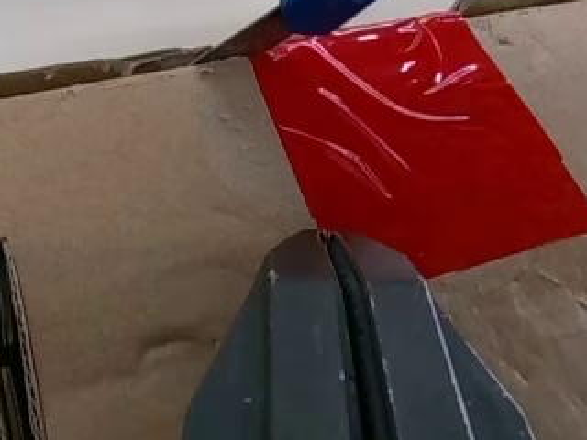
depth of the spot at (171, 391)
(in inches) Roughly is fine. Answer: 4
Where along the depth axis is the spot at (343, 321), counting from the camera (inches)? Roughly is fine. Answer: 3
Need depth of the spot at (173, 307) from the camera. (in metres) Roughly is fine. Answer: 0.10
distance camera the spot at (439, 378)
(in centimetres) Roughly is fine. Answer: 6
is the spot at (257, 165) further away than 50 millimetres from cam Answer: yep
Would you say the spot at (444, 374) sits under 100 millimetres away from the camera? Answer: yep
